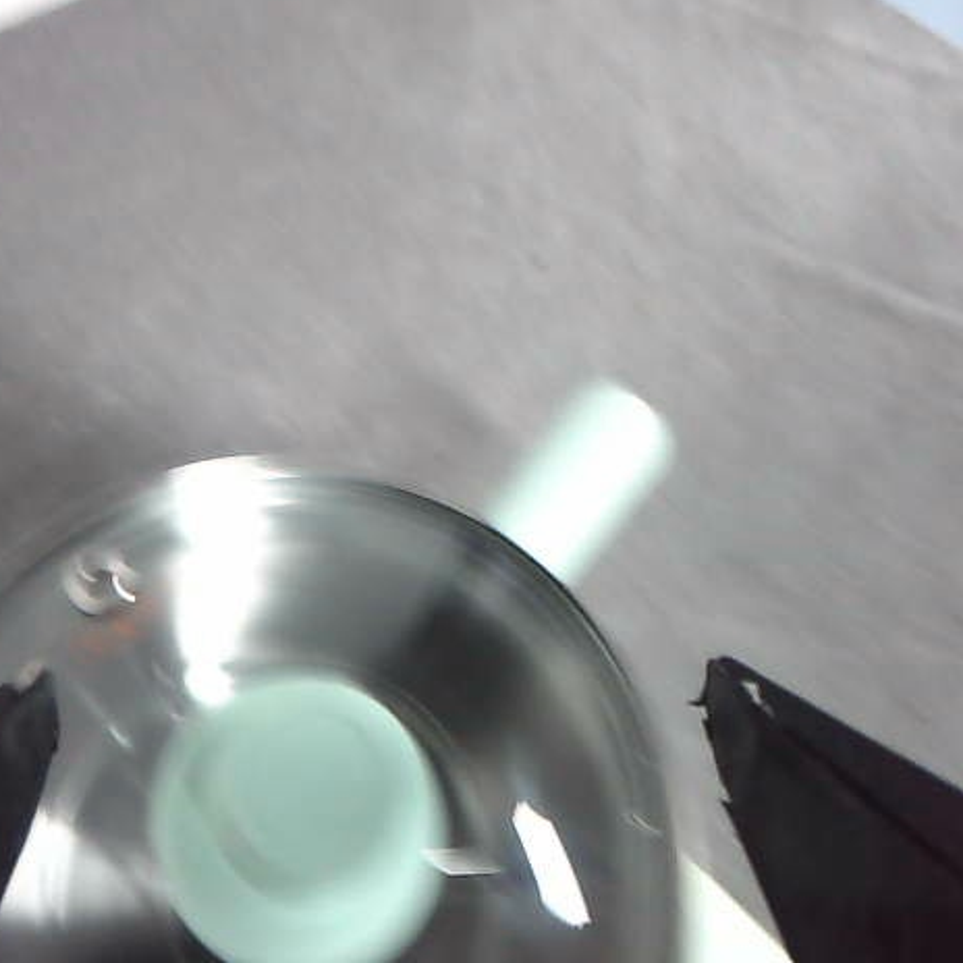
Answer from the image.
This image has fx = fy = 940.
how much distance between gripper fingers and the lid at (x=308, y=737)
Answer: The lid at (x=308, y=737) lies roughly 0.043m from the fingertips.
